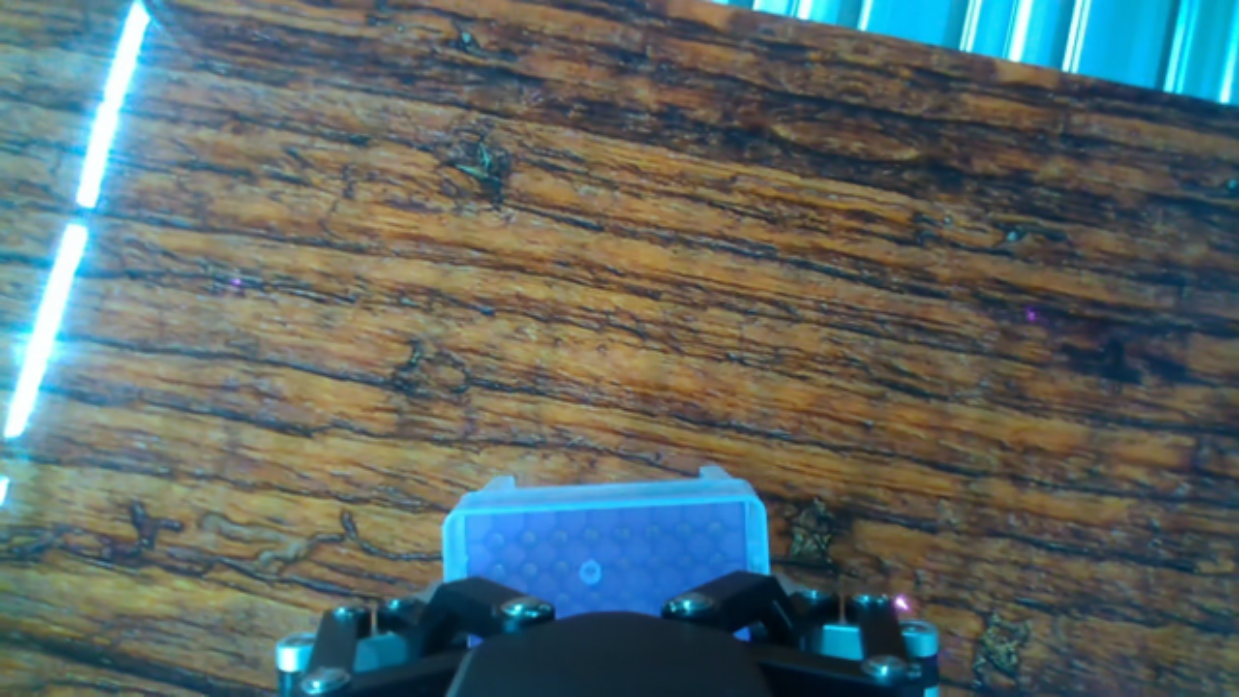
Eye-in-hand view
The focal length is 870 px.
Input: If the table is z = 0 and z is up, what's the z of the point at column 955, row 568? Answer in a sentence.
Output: It's 0.000 m up.
